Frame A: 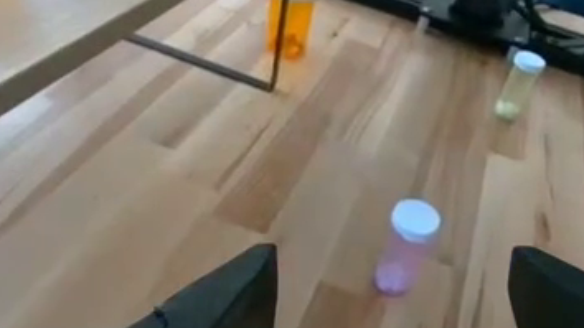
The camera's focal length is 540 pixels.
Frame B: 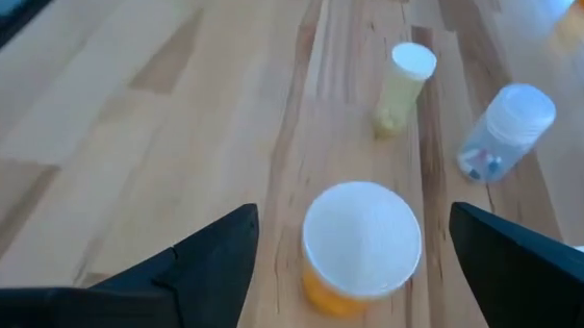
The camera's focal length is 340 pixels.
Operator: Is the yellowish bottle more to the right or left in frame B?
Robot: right
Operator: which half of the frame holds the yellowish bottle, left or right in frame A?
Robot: right
